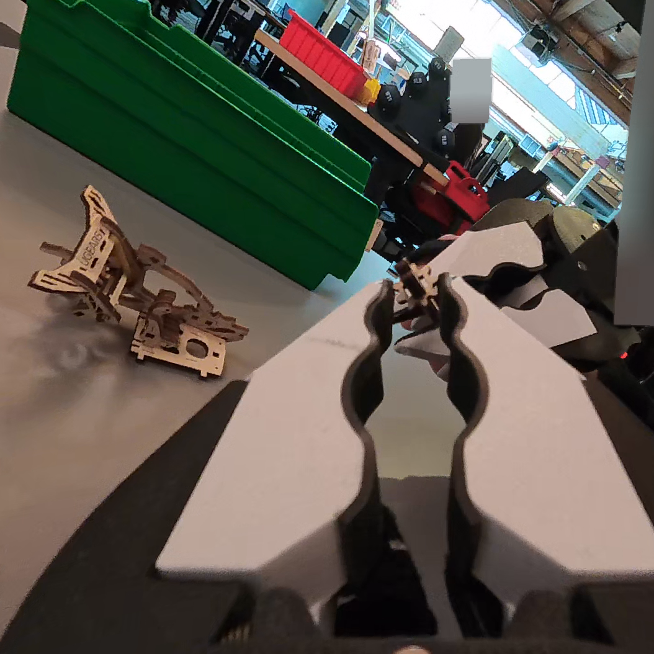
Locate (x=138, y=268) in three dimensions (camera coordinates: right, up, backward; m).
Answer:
(-0.088, 0.028, -0.266)

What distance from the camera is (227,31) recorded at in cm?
517.3

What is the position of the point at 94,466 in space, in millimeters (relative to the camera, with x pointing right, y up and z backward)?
(-88, -56, -217)

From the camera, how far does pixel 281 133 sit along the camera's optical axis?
59.2 cm

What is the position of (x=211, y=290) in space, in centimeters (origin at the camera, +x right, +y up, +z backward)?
(-7.7, 2.5, -37.6)

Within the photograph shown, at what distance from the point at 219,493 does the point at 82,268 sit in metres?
0.181

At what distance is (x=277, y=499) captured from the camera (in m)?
0.074

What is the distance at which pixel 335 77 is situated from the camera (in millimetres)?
1647

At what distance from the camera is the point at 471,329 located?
0.345ft

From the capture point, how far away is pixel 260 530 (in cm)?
7.0

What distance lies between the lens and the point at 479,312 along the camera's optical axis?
10.9cm

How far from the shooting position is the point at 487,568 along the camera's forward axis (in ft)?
0.221

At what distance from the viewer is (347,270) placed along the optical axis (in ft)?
1.500

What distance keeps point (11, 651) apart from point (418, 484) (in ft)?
0.940
